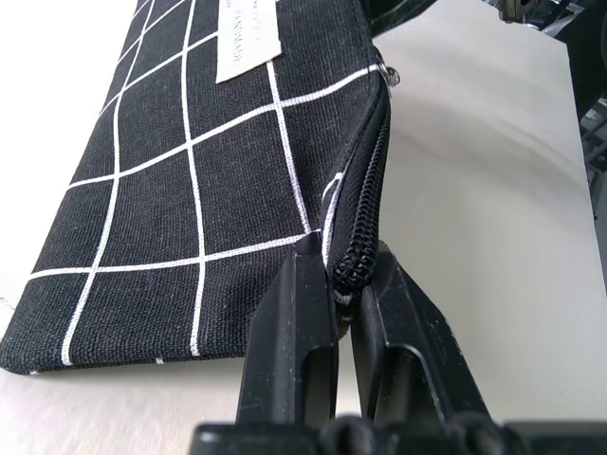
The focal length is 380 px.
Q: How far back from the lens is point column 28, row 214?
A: 145 millimetres
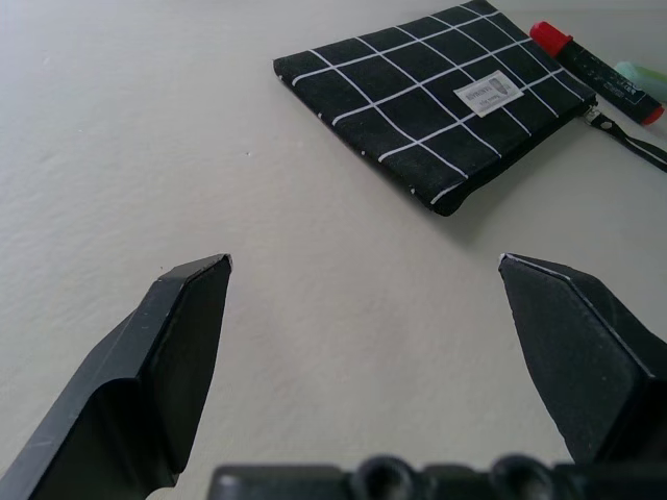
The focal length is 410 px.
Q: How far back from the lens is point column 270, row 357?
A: 151 millimetres
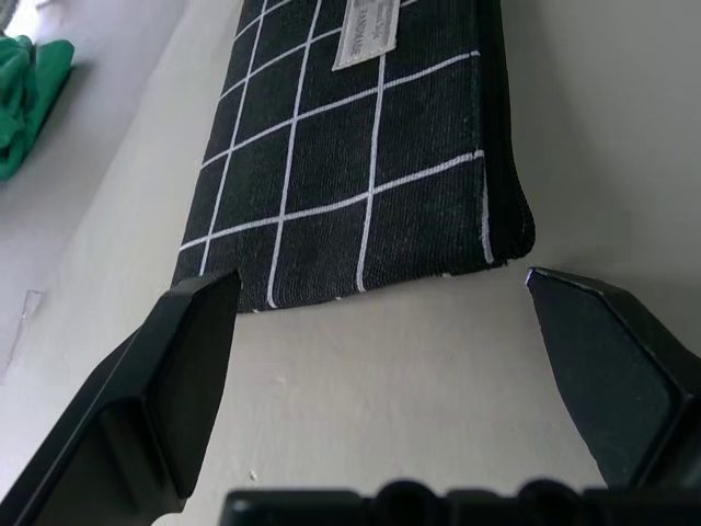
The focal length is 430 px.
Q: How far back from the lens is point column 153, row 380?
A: 60 millimetres
